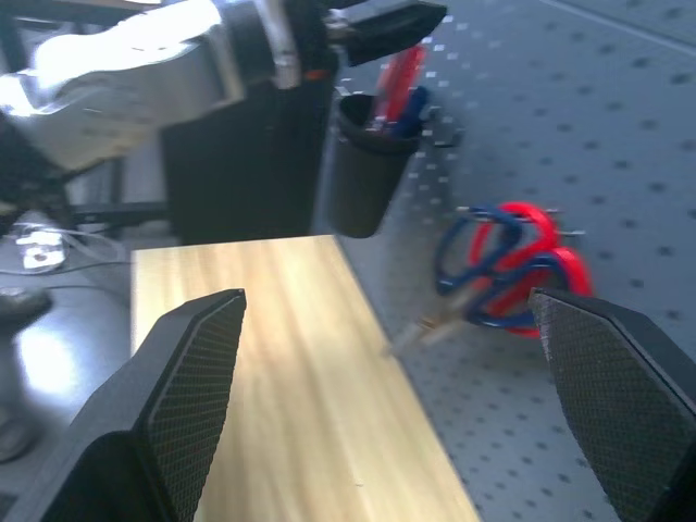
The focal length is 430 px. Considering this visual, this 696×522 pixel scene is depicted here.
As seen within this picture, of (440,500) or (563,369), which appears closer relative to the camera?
(563,369)

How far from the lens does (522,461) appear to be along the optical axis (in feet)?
1.065

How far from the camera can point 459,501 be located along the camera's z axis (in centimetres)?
38.3

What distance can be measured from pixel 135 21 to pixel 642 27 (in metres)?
0.272

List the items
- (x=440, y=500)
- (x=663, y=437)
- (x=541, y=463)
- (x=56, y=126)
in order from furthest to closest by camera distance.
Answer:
(x=440, y=500)
(x=541, y=463)
(x=56, y=126)
(x=663, y=437)

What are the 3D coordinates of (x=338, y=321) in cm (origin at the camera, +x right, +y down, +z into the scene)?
(-0.3, 7.5, 53.3)

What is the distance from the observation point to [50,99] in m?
0.216

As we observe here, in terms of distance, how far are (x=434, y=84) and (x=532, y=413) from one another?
0.284 m

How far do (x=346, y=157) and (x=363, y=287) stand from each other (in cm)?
24.5

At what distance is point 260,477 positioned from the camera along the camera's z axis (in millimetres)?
373

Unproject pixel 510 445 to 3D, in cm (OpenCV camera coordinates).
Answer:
(13.4, 14.6, 33.5)

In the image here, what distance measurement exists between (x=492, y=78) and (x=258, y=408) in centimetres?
35.9

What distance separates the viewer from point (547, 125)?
272mm

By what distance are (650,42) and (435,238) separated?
215 mm

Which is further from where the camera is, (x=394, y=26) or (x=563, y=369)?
(x=394, y=26)

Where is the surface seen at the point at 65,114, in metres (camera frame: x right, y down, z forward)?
(-0.143, -0.076, 0.219)

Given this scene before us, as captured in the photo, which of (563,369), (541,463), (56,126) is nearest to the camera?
(563,369)

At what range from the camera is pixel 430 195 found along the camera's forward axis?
1.298 ft

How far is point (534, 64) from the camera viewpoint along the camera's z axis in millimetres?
278

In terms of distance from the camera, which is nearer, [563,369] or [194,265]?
[563,369]

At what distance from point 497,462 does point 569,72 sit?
0.972 feet

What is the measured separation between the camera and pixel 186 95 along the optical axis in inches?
9.41

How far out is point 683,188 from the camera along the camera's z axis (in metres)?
0.207
